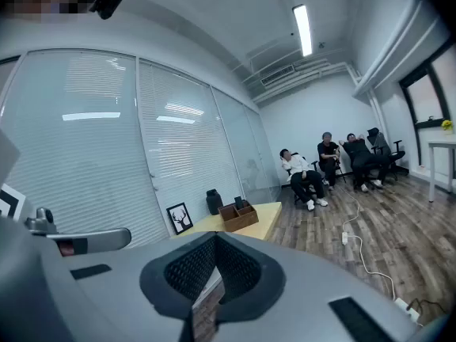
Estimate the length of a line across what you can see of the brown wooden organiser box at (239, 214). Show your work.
Real span ≈ 20.6 cm
Endpoints: (223, 220), (254, 209)
Span in pixels = √((254 - 223)² + (220 - 209)²) = 33 px
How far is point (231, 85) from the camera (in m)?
2.224
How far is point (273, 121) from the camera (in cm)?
319.4
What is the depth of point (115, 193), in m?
0.594
